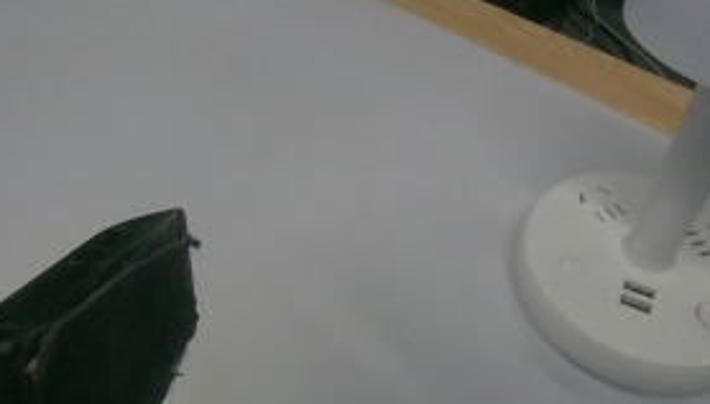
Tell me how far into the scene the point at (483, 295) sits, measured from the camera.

Approx. 27.3 cm

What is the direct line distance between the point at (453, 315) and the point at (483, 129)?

Approx. 14.7 cm

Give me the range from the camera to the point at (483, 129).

Approx. 36.2 cm

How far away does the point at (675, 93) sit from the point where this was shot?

Approx. 41.6 cm

